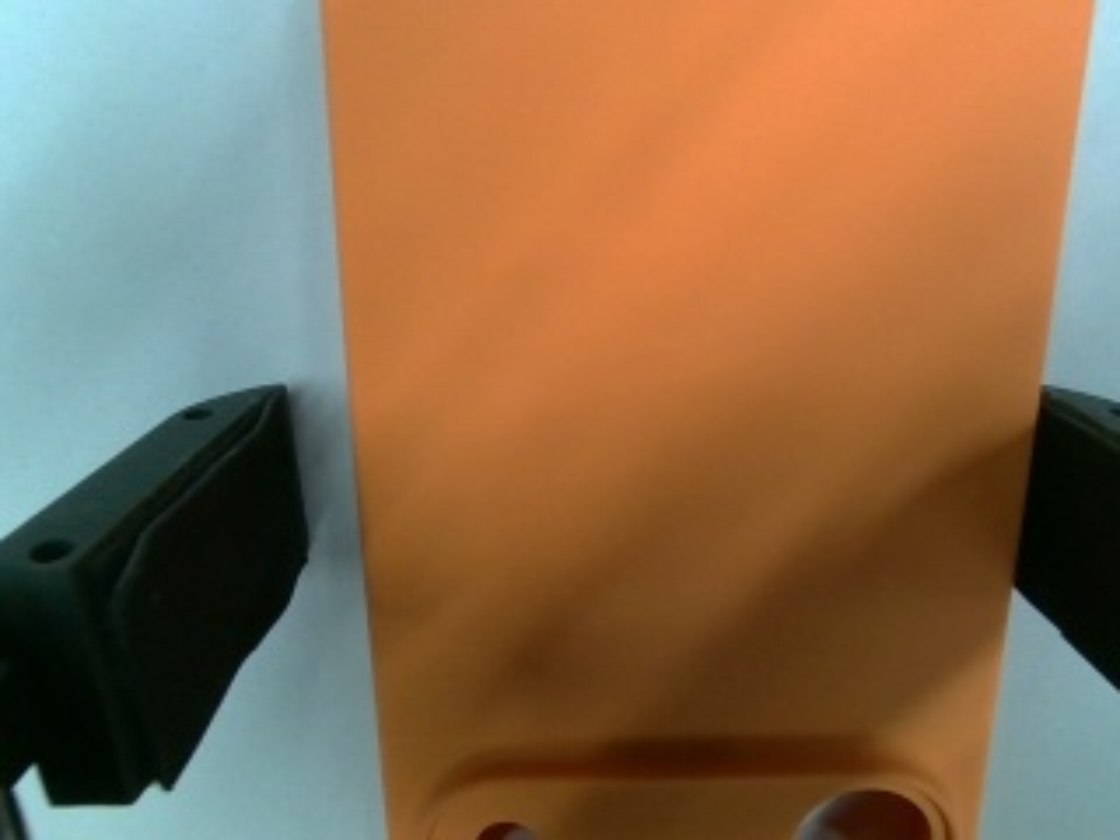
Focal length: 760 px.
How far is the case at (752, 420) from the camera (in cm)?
7.7
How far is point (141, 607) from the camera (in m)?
0.060
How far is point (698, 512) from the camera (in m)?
0.079
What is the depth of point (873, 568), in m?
0.081
